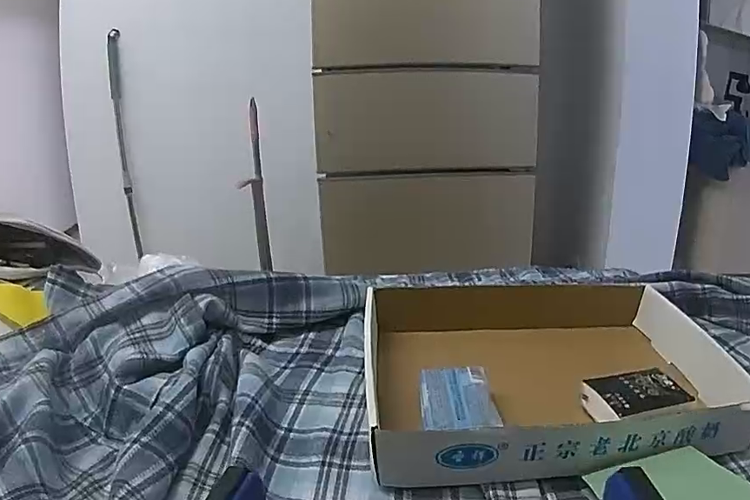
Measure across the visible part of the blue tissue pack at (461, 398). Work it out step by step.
Physical size ≈ 4.2 cm
Opposite edges: (419, 400), (491, 397)
Size in the image = √((491 - 419)² + (400 - 397)²) = 72 px
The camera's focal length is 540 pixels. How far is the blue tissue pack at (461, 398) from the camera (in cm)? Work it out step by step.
Distance from the camera = focal length · physical size / size in the image = 540 · 4.2 / 72 = 31.5 cm
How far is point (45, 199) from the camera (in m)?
2.660
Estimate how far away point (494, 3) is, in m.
1.044
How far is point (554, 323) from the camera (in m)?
0.441
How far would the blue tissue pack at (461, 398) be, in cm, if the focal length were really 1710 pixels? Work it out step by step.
Distance from the camera = focal length · physical size / size in the image = 1710 · 4.2 / 72 = 99.8 cm
